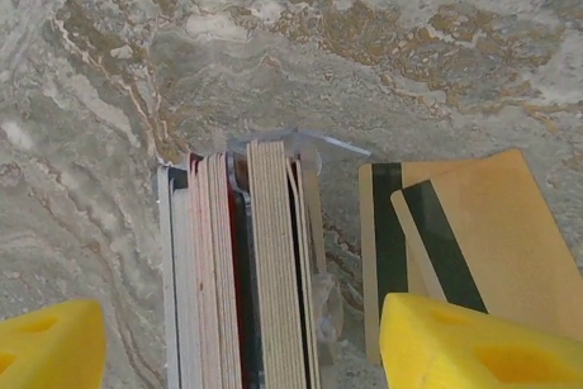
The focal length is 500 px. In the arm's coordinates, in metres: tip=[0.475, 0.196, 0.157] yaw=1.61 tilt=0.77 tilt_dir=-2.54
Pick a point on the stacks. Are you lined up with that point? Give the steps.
Stacks: pixel (242, 284)
Spot straight below the gripper: (317, 290)
Error right in the picture ≈ -0.019 m
Error up in the picture ≈ 0.002 m
Picture right, in the arm's axes = (cos(yaw), sin(yaw)) = (cos(1.61), sin(1.61)) = (-0.039, 0.999)
Picture up, in the arm's axes = (-sin(yaw), cos(yaw)) = (-0.999, -0.039)
Move = error right · picture right + error up · picture up = -0.019 · (-0.039, 0.999) + 0.002 · (-0.999, -0.039) = (-0.001, -0.019) m
New position = tip + move = (0.475, 0.196) + (-0.001, -0.019) = (0.474, 0.177) m
Length of the move = √((-0.001)² + (-0.019)²) = 0.019 m
Lined up (within 0.02 m)? 0.019 < 0.02, so yes
